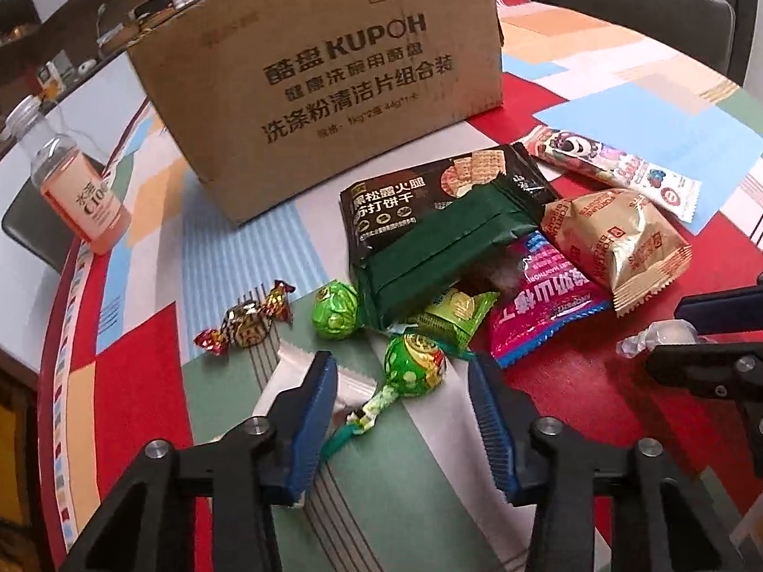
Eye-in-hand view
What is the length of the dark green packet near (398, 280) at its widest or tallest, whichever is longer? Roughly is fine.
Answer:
4 inches.
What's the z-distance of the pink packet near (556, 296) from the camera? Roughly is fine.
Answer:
5 inches.
